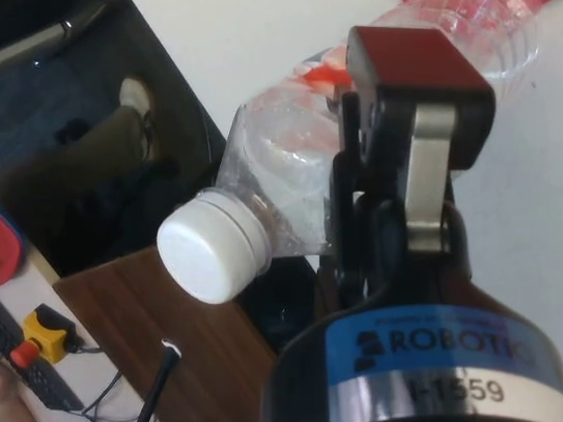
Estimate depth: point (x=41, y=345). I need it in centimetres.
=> The camera is 116.3 centimetres from point (x=41, y=345).
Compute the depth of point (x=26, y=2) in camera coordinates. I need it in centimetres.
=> 139.3 centimetres.
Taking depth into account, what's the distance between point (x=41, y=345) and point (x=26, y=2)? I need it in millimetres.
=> Around 748 millimetres, point to point.
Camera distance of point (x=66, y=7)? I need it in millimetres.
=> Roughly 1556 millimetres from the viewpoint.
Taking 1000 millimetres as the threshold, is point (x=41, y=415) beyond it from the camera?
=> yes
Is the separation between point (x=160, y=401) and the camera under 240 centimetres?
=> yes
